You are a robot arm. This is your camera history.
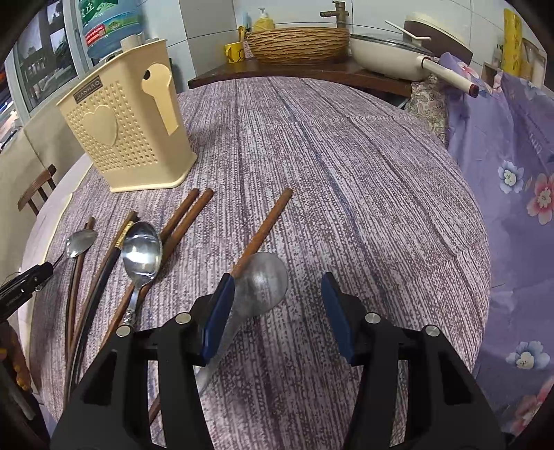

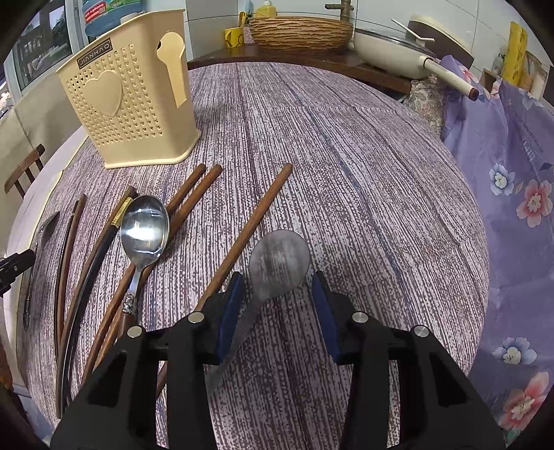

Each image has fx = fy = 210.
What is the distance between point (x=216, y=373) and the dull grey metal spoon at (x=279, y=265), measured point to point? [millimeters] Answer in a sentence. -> In the real scene, point (x=216, y=373) and the dull grey metal spoon at (x=279, y=265) are separated by 75 mm, point to point.
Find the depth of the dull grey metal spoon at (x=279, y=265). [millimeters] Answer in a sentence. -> The dull grey metal spoon at (x=279, y=265) appears at a camera distance of 120 mm.
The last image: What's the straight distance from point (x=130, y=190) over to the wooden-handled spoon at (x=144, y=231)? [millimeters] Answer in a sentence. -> The 3D distance between point (x=130, y=190) and the wooden-handled spoon at (x=144, y=231) comes to 82 mm.
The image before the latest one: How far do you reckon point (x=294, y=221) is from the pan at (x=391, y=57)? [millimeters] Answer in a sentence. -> A straight line from point (x=294, y=221) to the pan at (x=391, y=57) would be 581 mm long.
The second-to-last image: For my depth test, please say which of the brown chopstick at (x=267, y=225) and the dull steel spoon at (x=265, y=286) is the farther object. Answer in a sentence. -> Of the brown chopstick at (x=267, y=225) and the dull steel spoon at (x=265, y=286), the one with the larger depth is the brown chopstick.
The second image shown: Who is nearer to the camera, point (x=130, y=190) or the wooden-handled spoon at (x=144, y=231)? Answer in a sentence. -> Checking point (x=130, y=190) against the wooden-handled spoon at (x=144, y=231), the one with less depth is the wooden-handled spoon at (x=144, y=231).
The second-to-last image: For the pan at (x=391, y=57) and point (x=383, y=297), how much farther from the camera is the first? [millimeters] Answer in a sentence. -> Relative to the camera, the pan at (x=391, y=57) is deeper than point (x=383, y=297) by 261 mm.
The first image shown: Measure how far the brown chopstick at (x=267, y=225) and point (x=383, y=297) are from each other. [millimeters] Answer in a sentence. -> distance from the brown chopstick at (x=267, y=225) to point (x=383, y=297) is roughly 101 mm
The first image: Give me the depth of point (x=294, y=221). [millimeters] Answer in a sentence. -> Point (x=294, y=221) lies at roughly 169 mm from the camera.
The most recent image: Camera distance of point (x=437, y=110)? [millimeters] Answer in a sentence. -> The photo places point (x=437, y=110) at a depth of 439 mm.
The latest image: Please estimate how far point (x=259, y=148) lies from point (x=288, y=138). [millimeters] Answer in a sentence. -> The actual distance between point (x=259, y=148) and point (x=288, y=138) is close to 35 mm.
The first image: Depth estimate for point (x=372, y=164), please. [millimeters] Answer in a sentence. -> The distance between the lens and point (x=372, y=164) is 205 mm.
